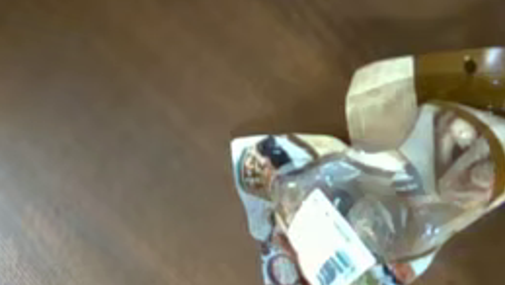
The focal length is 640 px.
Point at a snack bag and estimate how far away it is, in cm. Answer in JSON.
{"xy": [466, 118], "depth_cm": 35.1}
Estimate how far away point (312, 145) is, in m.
0.39
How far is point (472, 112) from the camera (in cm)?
35.1
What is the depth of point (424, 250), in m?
0.32
